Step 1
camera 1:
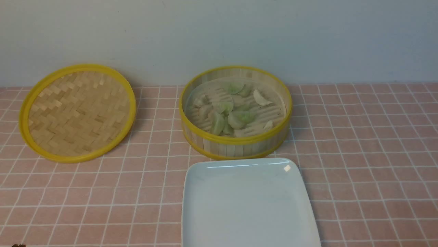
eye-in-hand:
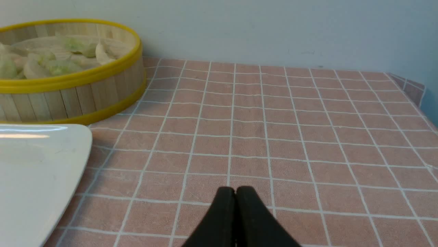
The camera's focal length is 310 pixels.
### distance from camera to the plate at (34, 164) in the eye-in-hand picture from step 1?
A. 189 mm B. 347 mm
B. 347 mm

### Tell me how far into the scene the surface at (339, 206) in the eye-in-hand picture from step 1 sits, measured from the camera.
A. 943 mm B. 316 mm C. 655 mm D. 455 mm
B. 316 mm

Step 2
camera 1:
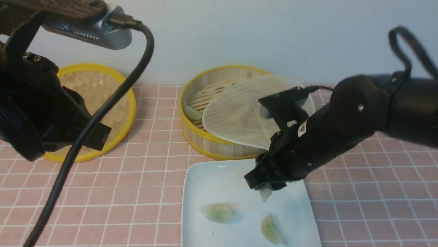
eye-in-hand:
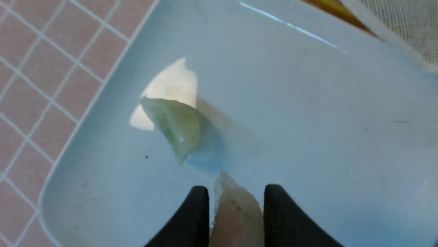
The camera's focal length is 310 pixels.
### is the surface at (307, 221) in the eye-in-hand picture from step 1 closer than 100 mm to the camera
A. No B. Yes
A. No

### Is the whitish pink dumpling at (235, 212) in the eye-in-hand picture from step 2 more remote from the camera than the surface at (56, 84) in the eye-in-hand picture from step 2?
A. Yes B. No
B. No

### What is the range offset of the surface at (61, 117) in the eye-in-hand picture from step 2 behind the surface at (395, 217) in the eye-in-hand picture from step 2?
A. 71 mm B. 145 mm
A. 71 mm

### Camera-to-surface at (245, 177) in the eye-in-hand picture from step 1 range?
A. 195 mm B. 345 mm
B. 345 mm

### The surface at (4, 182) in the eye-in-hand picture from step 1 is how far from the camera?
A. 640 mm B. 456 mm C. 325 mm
C. 325 mm

